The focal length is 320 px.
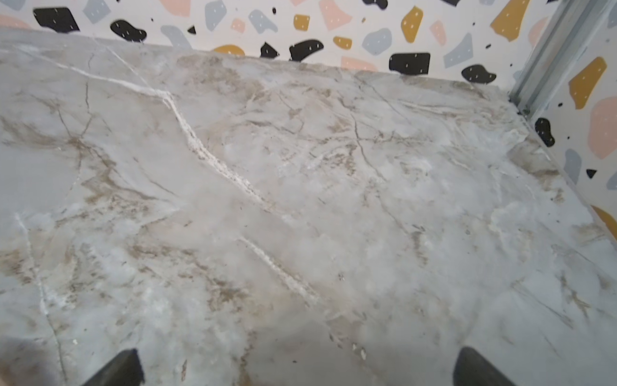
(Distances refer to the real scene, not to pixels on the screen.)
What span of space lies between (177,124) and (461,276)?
0.28 meters

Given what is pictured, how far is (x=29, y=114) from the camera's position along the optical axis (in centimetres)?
29.2

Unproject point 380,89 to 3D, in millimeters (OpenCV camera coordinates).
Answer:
(89, -122, 398)

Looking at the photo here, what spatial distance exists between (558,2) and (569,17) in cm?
2.4

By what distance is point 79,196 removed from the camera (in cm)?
23.6

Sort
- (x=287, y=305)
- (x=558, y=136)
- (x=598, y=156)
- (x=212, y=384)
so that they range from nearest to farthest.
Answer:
1. (x=212, y=384)
2. (x=287, y=305)
3. (x=598, y=156)
4. (x=558, y=136)

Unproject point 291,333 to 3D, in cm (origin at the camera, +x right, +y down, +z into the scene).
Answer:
(-1.0, 7.7, 19.0)

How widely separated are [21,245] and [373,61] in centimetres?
42.9

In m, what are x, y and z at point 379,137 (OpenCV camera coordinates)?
(0.073, -0.054, 0.331)

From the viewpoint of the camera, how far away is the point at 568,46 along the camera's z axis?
39.7 cm

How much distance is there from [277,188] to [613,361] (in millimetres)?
243

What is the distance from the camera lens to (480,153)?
33.2cm

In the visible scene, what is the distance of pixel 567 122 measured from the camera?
16.16 inches

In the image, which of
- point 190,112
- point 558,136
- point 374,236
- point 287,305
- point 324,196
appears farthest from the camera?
point 558,136

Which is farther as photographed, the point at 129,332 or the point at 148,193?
the point at 148,193

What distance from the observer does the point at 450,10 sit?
403 mm

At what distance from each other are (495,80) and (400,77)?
0.500 ft

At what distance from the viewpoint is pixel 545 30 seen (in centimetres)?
41.1

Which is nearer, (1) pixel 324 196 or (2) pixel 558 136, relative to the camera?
(1) pixel 324 196

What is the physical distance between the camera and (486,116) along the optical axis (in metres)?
0.38

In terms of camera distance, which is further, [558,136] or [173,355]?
[558,136]

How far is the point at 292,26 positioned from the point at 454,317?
0.38 meters

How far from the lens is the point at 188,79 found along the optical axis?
1.198 ft
